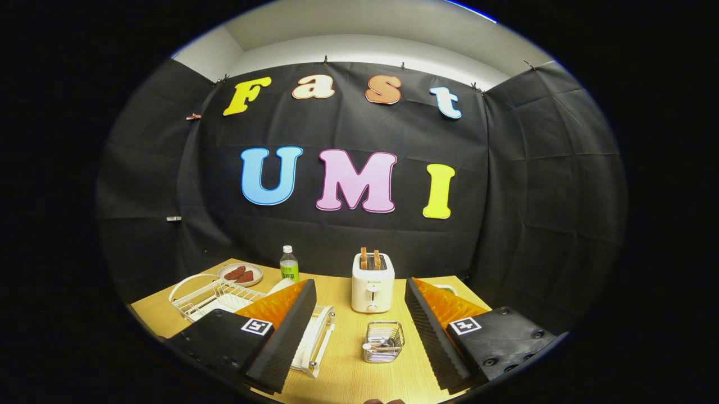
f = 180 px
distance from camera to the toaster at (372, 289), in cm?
45.0 cm
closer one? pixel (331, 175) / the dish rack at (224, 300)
the dish rack at (224, 300)
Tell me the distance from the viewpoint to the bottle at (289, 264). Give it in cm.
51.9 cm
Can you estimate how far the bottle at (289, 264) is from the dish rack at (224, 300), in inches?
11.2 in
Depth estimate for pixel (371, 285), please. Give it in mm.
457 mm
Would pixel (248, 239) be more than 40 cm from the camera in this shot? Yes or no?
yes
